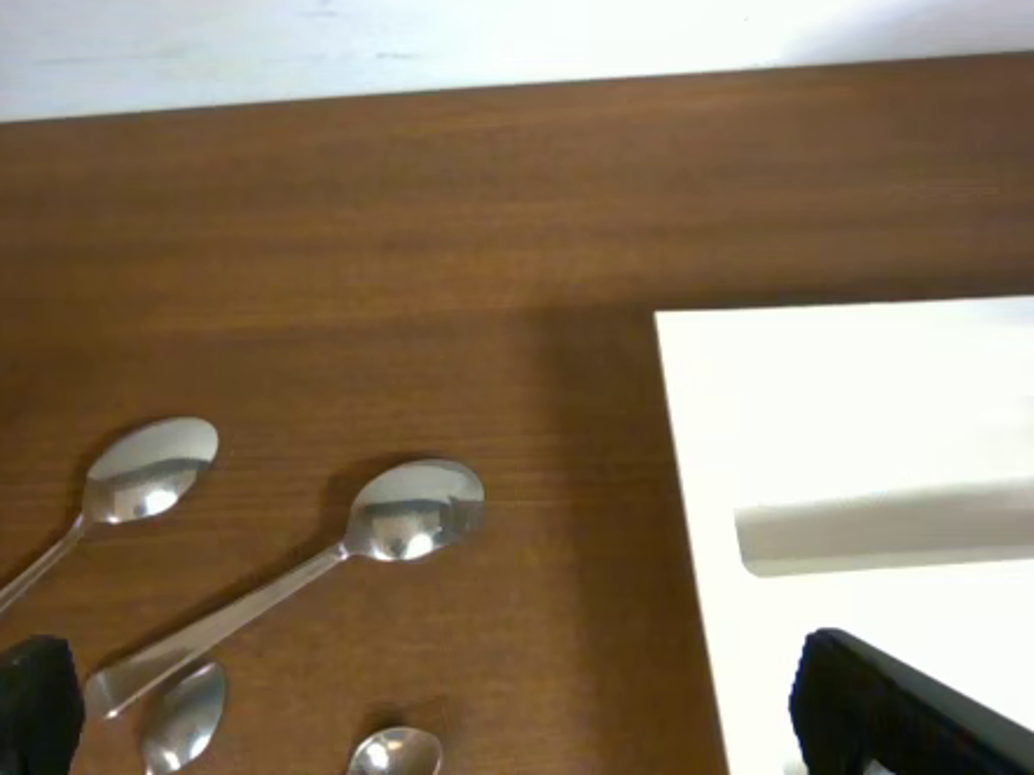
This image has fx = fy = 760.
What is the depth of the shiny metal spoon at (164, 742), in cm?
31.2
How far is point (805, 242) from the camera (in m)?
0.398
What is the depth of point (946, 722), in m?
0.069
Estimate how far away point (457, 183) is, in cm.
41.5
